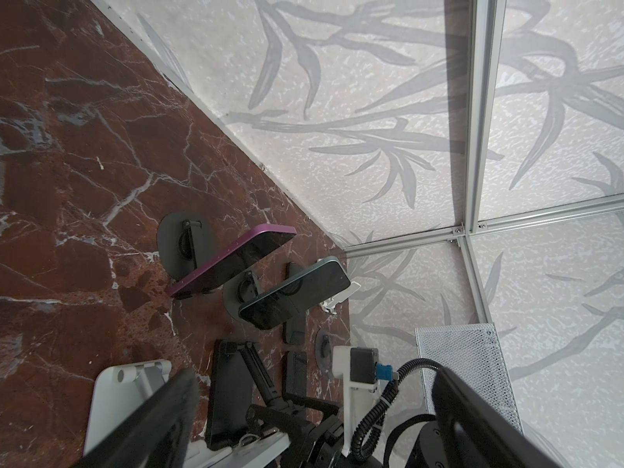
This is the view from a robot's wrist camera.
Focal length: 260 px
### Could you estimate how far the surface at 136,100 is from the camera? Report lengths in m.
I'd estimate 0.306m.

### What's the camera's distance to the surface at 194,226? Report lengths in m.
Looks like 0.330m.

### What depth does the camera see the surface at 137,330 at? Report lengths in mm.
Maybe 264mm.

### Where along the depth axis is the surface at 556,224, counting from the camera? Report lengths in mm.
Approximately 699mm.

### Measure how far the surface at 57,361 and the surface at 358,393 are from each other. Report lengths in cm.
That's roughly 26.4cm.

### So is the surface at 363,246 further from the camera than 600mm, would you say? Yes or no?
yes

